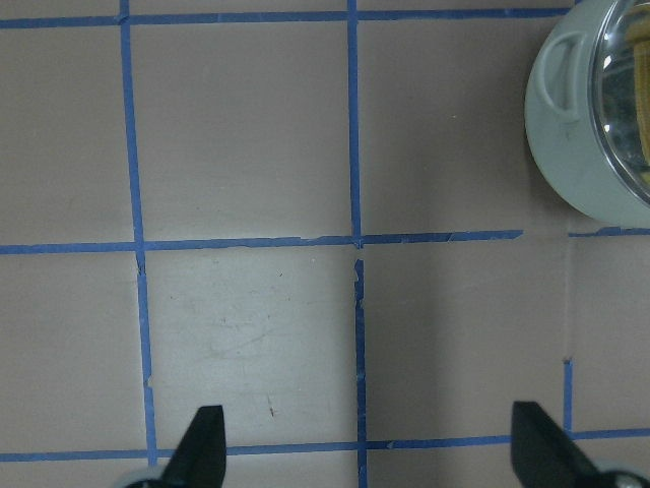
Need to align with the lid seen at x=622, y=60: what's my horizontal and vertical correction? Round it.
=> Just 22 cm right and 18 cm up.
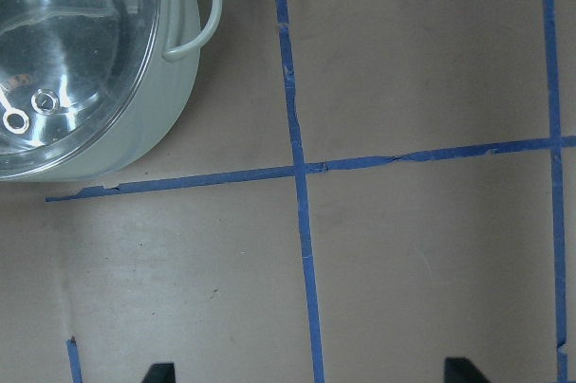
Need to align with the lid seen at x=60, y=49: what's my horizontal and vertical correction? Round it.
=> Just 19 cm left and 17 cm up.
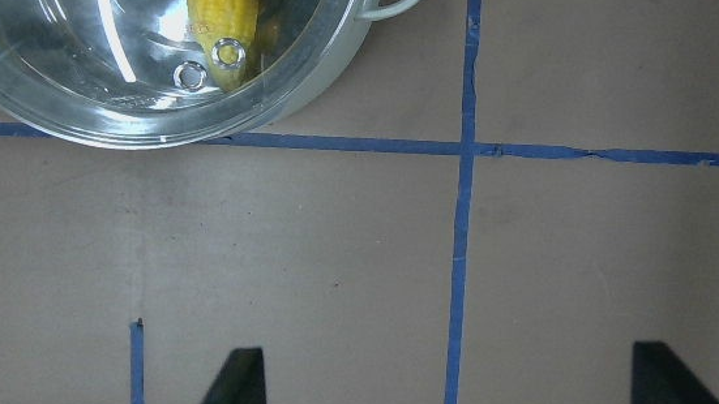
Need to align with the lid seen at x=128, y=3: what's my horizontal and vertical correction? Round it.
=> Just 18 cm left and 12 cm up.
